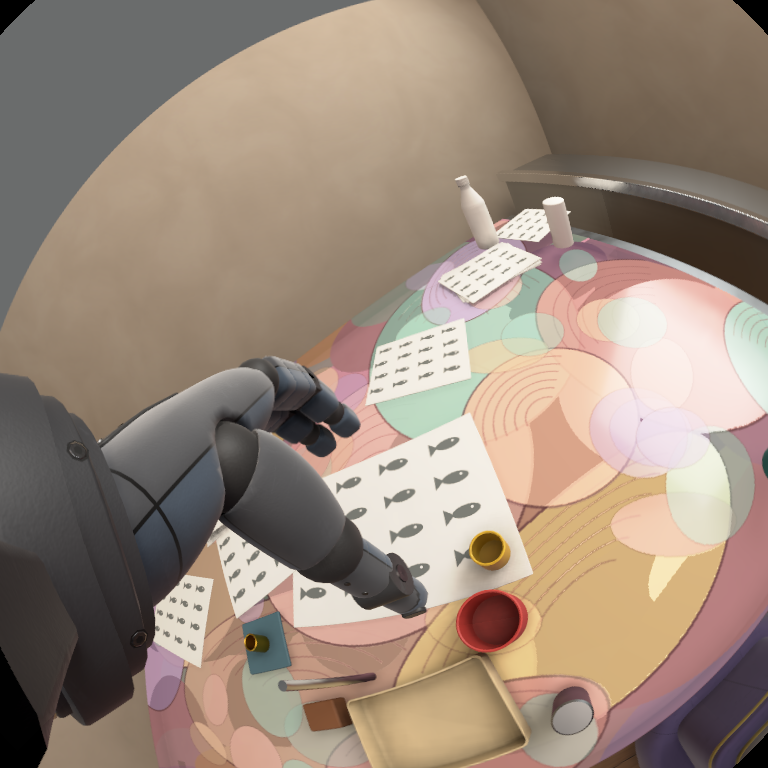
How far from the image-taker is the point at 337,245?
1.198 metres

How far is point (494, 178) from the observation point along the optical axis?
4.025 feet

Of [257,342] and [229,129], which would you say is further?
[257,342]

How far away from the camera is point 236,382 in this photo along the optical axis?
0.085 meters

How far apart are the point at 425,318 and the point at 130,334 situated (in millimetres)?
1251

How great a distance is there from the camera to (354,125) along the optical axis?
0.937 meters

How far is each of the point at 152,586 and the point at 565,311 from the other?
2.104 feet

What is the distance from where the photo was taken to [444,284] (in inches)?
30.57

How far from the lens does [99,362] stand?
102.9 centimetres

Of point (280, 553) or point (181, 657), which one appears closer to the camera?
point (280, 553)

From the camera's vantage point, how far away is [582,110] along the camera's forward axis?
0.957 metres

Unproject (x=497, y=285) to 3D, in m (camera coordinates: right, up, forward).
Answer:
(0.260, 0.226, 0.661)

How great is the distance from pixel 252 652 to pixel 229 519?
1.767 feet

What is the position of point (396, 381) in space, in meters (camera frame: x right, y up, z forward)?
(0.025, 0.005, 0.630)

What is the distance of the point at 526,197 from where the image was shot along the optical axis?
1055mm

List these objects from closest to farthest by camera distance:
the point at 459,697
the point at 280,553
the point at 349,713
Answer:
1. the point at 280,553
2. the point at 459,697
3. the point at 349,713

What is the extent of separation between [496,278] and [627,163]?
31.69 inches

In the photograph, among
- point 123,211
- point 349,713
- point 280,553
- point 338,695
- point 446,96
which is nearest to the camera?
point 280,553

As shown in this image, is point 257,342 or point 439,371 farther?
point 257,342

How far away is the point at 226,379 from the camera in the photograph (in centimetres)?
8.4

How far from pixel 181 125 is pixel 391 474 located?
1.368 meters

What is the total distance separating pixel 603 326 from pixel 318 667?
0.708 m

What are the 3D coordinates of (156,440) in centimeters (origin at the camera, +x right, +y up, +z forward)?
(-4.3, -1.1, 4.8)
